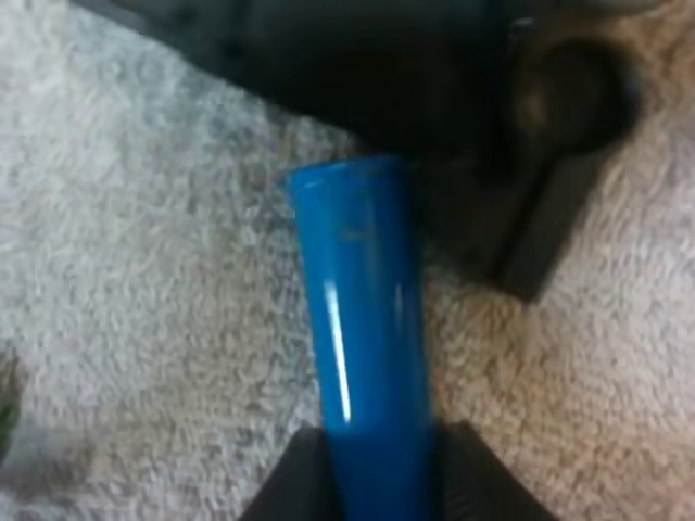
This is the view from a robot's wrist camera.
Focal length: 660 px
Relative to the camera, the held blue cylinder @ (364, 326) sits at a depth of 83 millimetres.
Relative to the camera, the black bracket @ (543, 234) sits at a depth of 89 millimetres.
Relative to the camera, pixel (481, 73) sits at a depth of 82 millimetres.
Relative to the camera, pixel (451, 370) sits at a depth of 110 millimetres.
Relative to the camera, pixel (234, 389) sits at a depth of 115 millimetres.
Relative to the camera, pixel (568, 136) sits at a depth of 86 millimetres.
